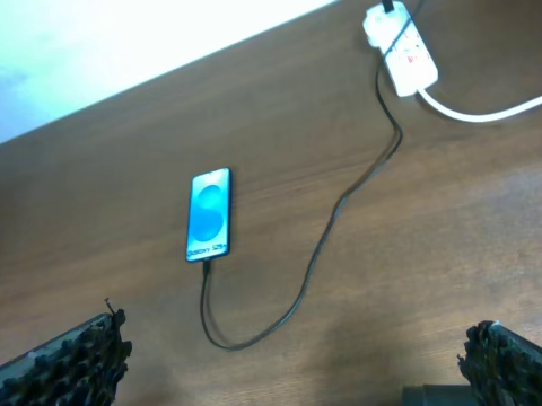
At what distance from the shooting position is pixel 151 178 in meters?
0.707

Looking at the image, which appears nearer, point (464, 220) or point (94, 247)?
point (464, 220)

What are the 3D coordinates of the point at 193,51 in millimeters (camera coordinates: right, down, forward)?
(-168, -334, 820)

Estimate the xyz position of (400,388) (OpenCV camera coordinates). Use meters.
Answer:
(0.141, 0.202, 0.387)

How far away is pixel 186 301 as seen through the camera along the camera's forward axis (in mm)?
549

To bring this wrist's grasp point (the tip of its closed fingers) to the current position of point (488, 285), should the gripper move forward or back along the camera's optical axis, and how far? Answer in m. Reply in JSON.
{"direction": "forward", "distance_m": 0.301}

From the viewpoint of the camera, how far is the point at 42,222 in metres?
0.777

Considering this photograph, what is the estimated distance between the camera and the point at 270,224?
0.552 meters

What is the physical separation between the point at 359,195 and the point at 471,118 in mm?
188

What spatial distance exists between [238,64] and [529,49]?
0.520 meters

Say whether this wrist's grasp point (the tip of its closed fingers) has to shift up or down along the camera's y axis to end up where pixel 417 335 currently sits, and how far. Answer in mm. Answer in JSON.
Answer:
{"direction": "down", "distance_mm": 116}

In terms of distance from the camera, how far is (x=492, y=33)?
1.804 feet

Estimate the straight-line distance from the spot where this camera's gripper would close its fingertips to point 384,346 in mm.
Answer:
365

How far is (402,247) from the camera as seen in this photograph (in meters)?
0.455

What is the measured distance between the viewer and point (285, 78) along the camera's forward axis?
27.18 inches

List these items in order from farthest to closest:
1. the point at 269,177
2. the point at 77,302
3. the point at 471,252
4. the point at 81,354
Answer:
the point at 77,302 → the point at 269,177 → the point at 471,252 → the point at 81,354

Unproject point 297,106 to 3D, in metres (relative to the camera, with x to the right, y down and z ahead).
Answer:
(0.048, -0.170, 0.645)

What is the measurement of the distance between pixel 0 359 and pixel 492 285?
0.764 m

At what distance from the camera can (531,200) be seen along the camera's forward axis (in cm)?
41.7

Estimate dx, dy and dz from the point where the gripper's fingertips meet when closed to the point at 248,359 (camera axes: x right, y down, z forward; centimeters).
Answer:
(-3.5, 16.5, 37.7)

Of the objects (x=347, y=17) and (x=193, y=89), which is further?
(x=193, y=89)

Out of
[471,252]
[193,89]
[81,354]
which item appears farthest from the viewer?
[193,89]

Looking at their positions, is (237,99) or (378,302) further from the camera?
(237,99)

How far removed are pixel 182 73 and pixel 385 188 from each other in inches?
21.82

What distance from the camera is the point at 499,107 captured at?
48.7 cm

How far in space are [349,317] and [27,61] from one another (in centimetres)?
84.0

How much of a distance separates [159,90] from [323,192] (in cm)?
49.6
